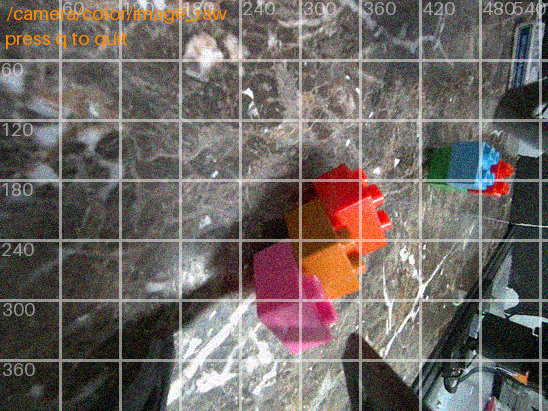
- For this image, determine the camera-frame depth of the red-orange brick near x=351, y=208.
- roughly 10.4 cm
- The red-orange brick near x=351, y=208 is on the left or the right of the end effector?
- right
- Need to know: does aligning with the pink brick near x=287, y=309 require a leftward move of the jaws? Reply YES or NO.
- NO
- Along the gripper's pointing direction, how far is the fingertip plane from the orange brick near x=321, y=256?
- roughly 1.5 cm
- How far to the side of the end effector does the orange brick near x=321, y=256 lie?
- right 2.7 cm
